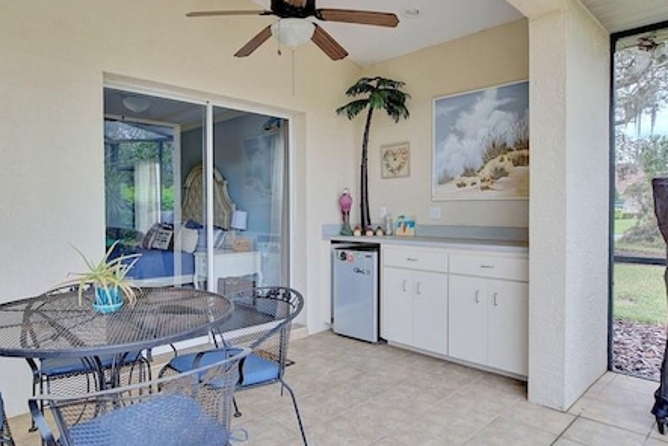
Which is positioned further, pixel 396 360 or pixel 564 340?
pixel 396 360

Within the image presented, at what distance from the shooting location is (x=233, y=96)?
3.58 metres

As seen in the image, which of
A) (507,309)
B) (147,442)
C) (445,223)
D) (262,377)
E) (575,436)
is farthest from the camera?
(445,223)

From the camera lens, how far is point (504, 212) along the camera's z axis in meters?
3.73

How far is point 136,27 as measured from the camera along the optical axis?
2.95m

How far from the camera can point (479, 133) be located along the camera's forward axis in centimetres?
384

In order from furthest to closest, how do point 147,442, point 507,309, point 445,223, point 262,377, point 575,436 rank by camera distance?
point 445,223
point 507,309
point 575,436
point 262,377
point 147,442

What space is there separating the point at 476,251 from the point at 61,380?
8.93 ft

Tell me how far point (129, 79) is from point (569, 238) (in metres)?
3.04

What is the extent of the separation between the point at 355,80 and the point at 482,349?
9.48 ft

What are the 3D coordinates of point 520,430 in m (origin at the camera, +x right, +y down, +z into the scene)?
(1.01, 1.13, 2.52)

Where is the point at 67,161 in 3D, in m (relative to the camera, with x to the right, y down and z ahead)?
(-1.68, -0.39, 2.66)

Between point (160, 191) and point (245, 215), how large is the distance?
0.85 metres

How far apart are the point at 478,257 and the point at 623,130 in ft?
4.40

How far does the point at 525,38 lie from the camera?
3549 mm

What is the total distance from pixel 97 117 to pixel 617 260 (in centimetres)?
372

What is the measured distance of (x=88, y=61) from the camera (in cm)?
272

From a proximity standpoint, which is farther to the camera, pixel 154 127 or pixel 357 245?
pixel 357 245

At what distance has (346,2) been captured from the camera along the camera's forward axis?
11.6 ft

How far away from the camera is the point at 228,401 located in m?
1.55

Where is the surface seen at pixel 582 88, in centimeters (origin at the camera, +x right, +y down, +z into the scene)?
(153, -84, 284)

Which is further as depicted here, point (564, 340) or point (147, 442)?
point (564, 340)

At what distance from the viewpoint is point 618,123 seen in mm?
3258
